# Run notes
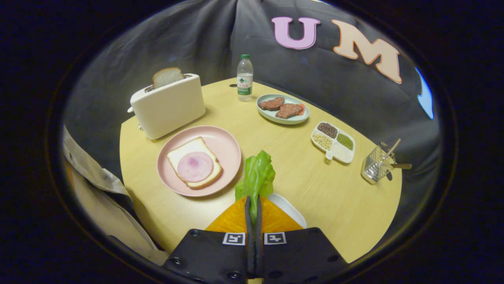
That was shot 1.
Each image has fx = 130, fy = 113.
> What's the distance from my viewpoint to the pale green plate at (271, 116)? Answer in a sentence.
The pale green plate at (271, 116) appears at a camera distance of 0.40 meters.
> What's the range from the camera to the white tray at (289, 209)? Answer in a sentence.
The white tray at (289, 209) is at a depth of 0.23 meters.
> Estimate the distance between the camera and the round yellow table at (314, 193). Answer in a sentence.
The range from the camera to the round yellow table at (314, 193) is 0.27 meters.
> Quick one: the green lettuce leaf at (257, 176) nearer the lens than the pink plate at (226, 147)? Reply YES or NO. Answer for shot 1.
YES.
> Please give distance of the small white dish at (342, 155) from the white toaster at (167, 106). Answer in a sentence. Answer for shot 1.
The straight-line distance between the small white dish at (342, 155) and the white toaster at (167, 106) is 0.54 meters.
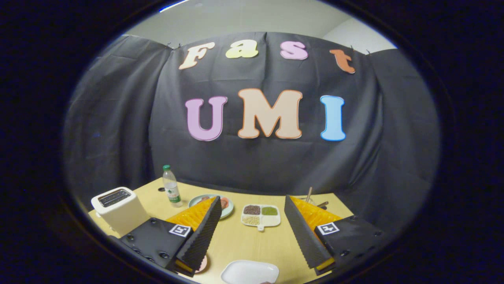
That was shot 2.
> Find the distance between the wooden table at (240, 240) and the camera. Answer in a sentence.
In camera coordinates, the wooden table at (240, 240) has a depth of 0.33 meters.
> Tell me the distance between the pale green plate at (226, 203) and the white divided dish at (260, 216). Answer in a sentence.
The estimated distance from the white divided dish at (260, 216) to the pale green plate at (226, 203) is 0.18 meters.
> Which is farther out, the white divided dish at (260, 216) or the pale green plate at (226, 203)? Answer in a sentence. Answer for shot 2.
For the white divided dish at (260, 216) versus the pale green plate at (226, 203), the deeper object is the pale green plate.
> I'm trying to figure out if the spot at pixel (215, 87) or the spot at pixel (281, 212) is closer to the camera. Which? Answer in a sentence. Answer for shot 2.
Of the two, the spot at pixel (215, 87) and the spot at pixel (281, 212), the one nearest the camera is the spot at pixel (281, 212).
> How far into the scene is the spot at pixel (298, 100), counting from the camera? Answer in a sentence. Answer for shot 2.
The depth of the spot at pixel (298, 100) is 0.57 meters.
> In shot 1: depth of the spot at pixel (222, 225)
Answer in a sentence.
The depth at the spot at pixel (222, 225) is 0.08 meters.
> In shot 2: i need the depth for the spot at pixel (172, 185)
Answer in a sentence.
Looking through the camera, the spot at pixel (172, 185) is about 0.46 meters away.
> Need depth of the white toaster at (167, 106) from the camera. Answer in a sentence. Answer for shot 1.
Along the camera's viewing axis, the white toaster at (167, 106) is 0.28 meters out.
